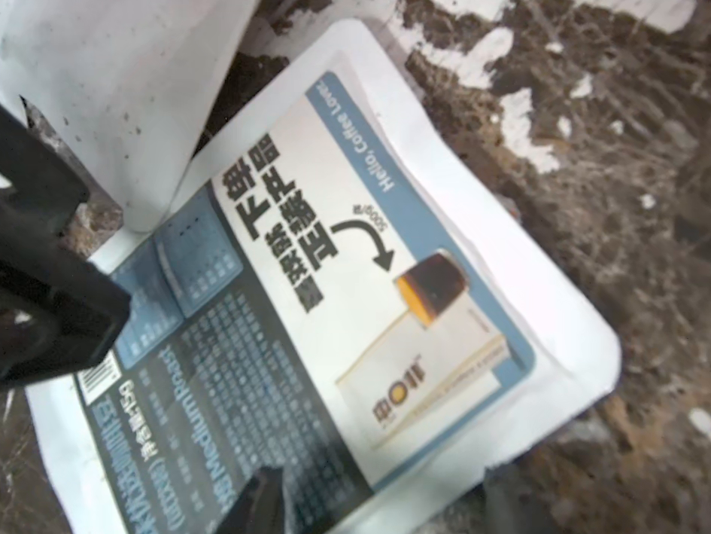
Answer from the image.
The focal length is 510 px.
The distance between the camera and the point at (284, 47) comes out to fourteen centimetres.
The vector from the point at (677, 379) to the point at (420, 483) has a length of five centimetres.
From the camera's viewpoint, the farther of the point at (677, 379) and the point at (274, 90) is the point at (274, 90).
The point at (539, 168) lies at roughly eleven centimetres from the camera.
